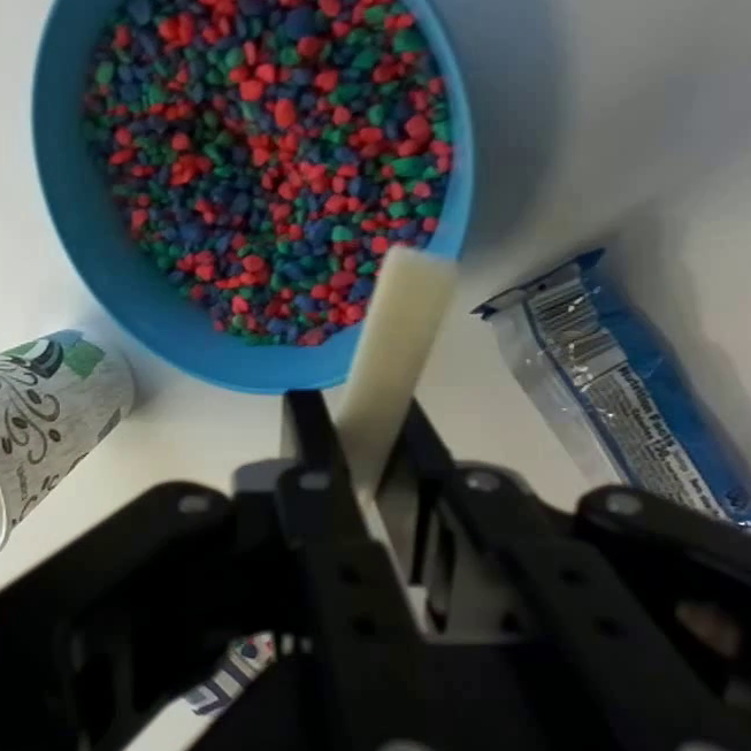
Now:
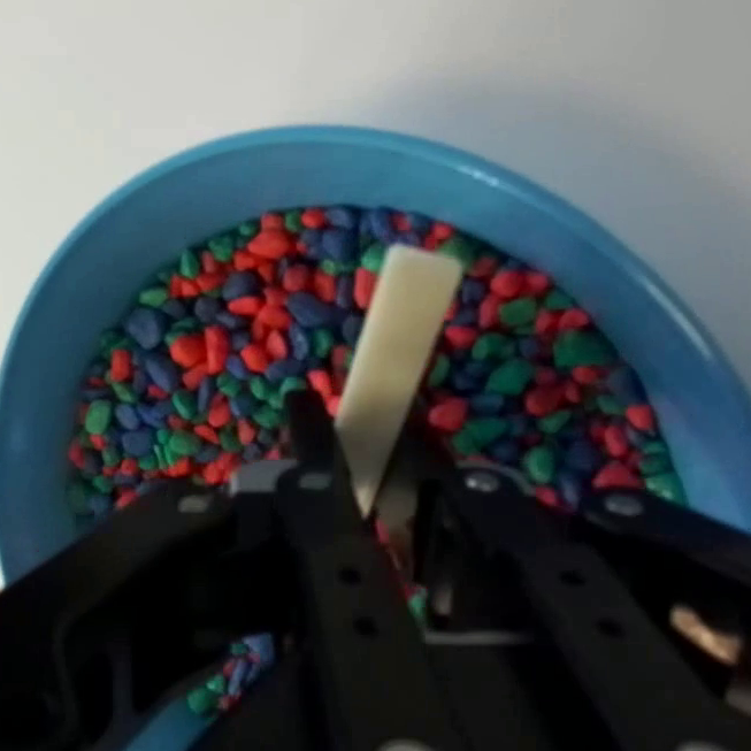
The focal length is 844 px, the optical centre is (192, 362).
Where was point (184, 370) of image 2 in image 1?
[165, 43]
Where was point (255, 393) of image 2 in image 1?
[209, 59]
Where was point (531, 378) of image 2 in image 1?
[378, 59]
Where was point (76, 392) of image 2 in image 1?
[90, 55]
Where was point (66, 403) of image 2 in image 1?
[82, 61]
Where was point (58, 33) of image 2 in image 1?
out of view
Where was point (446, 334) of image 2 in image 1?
[332, 26]
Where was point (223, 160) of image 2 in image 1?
out of view
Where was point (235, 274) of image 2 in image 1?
out of view
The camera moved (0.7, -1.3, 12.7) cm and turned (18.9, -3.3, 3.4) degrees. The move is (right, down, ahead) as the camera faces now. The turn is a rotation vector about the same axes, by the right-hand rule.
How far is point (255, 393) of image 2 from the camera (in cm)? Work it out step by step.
Same point in image 1: (209, 59)
Lens distortion: small
Corrected for the turn = (209, 59) rotated by (-18.9, 3.3, -3.4) degrees = (247, 347)
Shift in y = 347 − 393 = -46 px
Pixels from centre = 347 − 362 = -15 px
Depth = (focal length × move down − pixels from centre × move ahead) ÷ shift = (844 × (-1.3) − (-15) × 12.7) ÷ (-46) = (-1097.2 − (-190.5)) ÷ (-46) = -906.7 ÷ (-46) = 19.7 cm
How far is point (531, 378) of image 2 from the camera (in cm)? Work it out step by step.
Same point in image 1: (378, 59)
Lens distortion: small
Corrected for the turn = (378, 59) rotated by (-18.9, 3.3, -3.4) degrees = (407, 336)
Shift in x = 407 − 531 = -124 px
Pixels from centre = 407 − 192 = 215 px
Depth = (focal length × move right − pixels from centre × move ahead) ÷ shift = (844 × 0.7 − 215 × 12.7) ÷ (-124) = (590.8 − 2730.5) ÷ (-124) = -2139.7 ÷ (-124) = 17.3 cm
